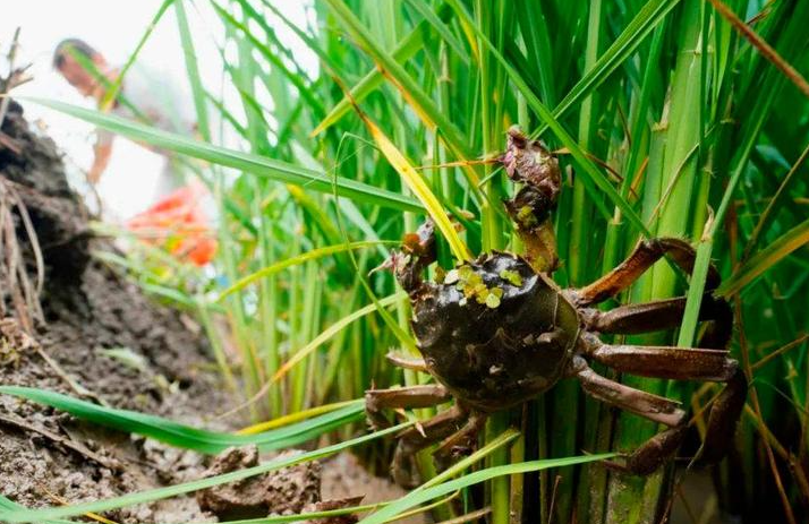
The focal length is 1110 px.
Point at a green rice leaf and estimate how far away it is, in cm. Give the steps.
Position in the image: (233, 157)
Opposite edges: (26, 100), (420, 208)
Apparent span = √((420 - 26)² + (208 - 100)²) = 409 px
Physical span ≈ 15.0 cm
Distance from the camera = focal length · physical span / apparent span = 1110 · 15.0 / 409 = 40.7 cm
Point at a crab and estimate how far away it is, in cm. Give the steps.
Position in the image: (550, 335)
Opposite edges: (414, 318), (737, 362)
Apparent span = √((737 - 414)² + (362 - 318)²) = 326 px
Physical span ≈ 12.4 cm
Distance from the camera = focal length · physical span / apparent span = 1110 · 12.4 / 326 = 42.2 cm
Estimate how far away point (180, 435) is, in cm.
45.9
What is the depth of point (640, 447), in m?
0.409
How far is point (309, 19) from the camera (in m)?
0.616
